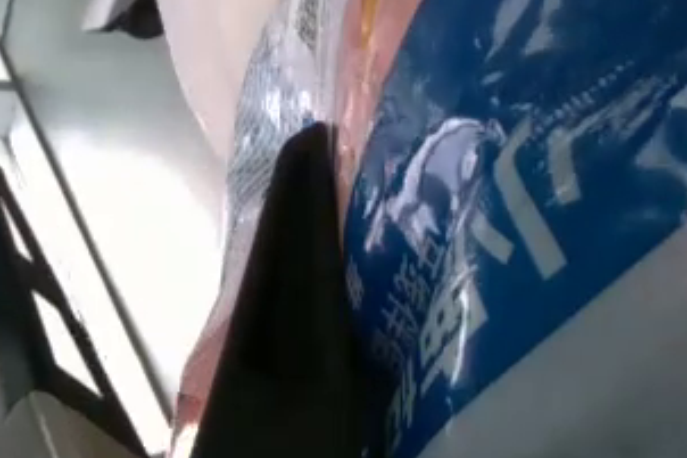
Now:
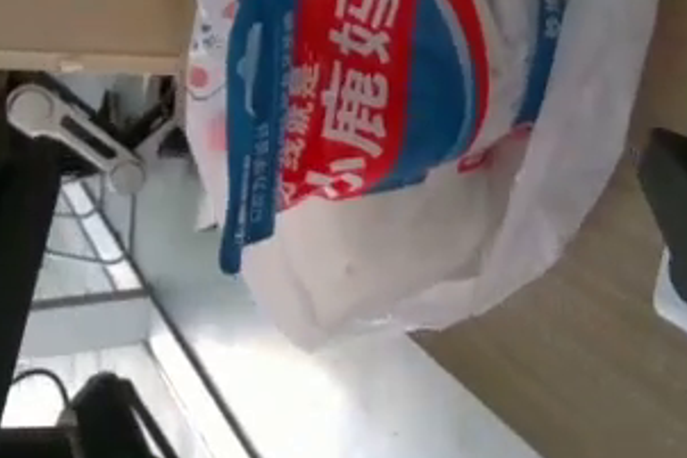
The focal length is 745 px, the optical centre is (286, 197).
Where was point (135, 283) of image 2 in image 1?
[2, 75]
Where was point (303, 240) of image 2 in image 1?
[250, 42]
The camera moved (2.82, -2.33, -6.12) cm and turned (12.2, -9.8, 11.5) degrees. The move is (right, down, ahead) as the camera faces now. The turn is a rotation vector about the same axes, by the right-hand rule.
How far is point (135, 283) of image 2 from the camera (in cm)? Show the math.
Match in image 1: (2, 75)
Lens distortion: small
With the camera's turn undone = (2, 75) rotated by (-12.2, 9.8, -11.5) degrees = (139, 280)
Parallax in x = 139 - 135 = 4 px, too small to triangulate
Estimated depth ~ 315.1 cm
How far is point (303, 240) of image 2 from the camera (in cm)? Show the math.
Match in image 1: (250, 42)
Lens distortion: small
With the camera's turn undone = (250, 42) rotated by (-12.2, 9.8, -11.5) degrees = (363, 199)
Parallax in x = 363 - 303 = 60 px
Pixels from centre = 363 - 286 = 77 px
Depth = (focal length * move right - pixels from centre * move ahead) / parallax = (745 * 2.82 - 77 * (-6.12)) / 60 = (2100.9 - (-471.24)) / 60 = 2572.14 / 60 = 42.9 cm
